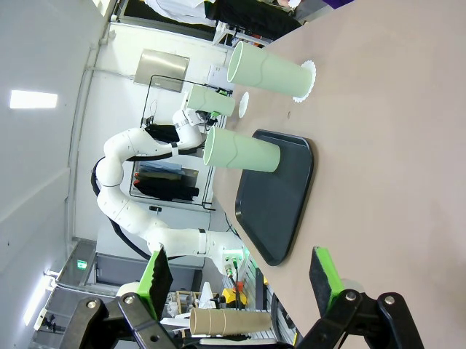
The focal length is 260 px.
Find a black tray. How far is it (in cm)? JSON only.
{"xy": [269, 203], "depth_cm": 59.2}
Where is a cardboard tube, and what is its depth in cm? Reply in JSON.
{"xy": [207, 321], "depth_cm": 69.4}
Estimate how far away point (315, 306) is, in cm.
37.6
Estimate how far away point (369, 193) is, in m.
0.318
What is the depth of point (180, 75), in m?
3.968
